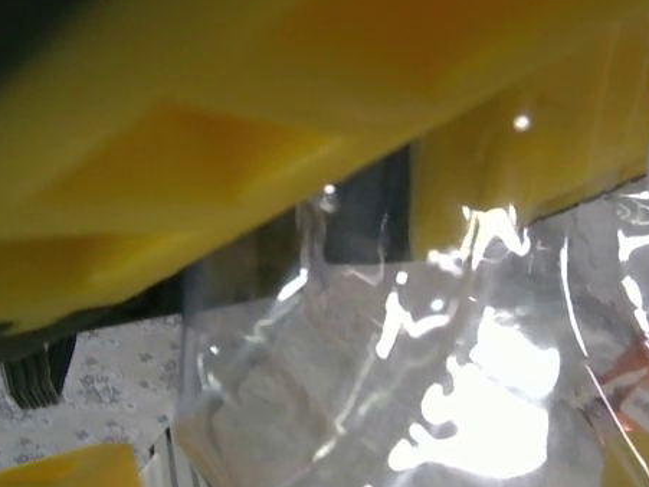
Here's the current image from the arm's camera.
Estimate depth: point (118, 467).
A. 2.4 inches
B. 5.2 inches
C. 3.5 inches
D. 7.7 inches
C. 3.5 inches

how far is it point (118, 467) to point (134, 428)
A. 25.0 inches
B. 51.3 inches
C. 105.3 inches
A. 25.0 inches

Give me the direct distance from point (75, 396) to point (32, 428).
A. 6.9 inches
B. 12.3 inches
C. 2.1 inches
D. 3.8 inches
C. 2.1 inches

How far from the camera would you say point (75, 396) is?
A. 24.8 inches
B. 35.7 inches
A. 24.8 inches

